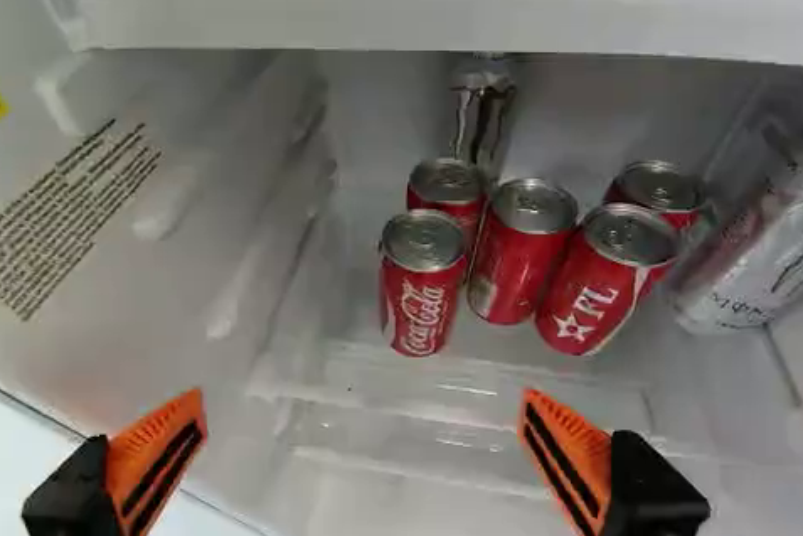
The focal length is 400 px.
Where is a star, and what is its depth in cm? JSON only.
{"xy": [568, 327], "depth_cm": 28.6}
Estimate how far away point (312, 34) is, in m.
0.115
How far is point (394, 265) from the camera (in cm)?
24.5
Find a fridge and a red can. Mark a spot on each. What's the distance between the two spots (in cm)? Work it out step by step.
Fridge: pixel (118, 125), depth ≈ 15.6 cm
Red can: pixel (531, 218), depth ≈ 25.8 cm
Offset in the image plane ≈ 20.5 cm
Depth offset = 25.8 − 15.6 = 10.2 cm
Total distance = √(offset in the image plane² + depth offset²) = √(20.5² + 10.2²) = 22.9 cm
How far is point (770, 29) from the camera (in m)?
0.092
